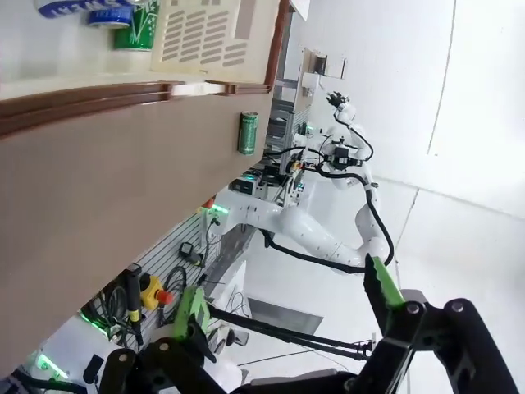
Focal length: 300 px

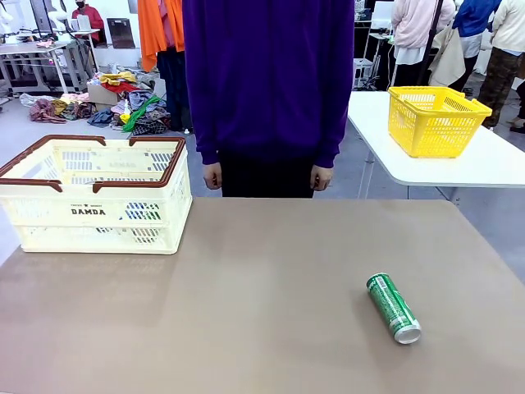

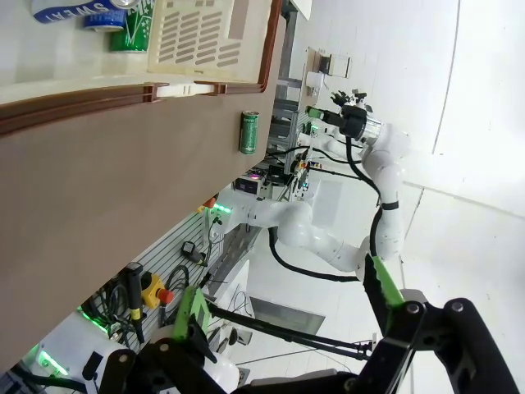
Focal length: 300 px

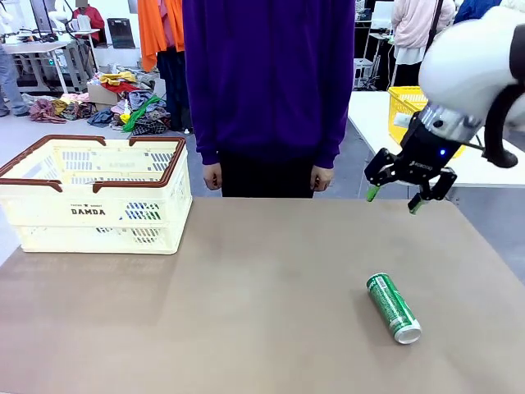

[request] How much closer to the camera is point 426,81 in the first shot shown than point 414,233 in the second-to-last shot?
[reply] 0.81 m
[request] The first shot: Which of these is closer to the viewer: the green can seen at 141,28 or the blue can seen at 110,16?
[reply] The blue can
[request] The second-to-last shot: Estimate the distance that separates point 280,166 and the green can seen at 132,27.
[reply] 2.76 m
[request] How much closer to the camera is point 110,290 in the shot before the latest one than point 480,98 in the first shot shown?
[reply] 2.85 m
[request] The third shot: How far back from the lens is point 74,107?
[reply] 0.13 m
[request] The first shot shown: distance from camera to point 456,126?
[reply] 3.74 m
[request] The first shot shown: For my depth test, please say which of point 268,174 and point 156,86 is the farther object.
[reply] Point 268,174
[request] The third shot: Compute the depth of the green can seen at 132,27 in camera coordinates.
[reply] 0.31 m
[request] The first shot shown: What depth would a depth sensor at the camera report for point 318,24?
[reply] 3.81 m
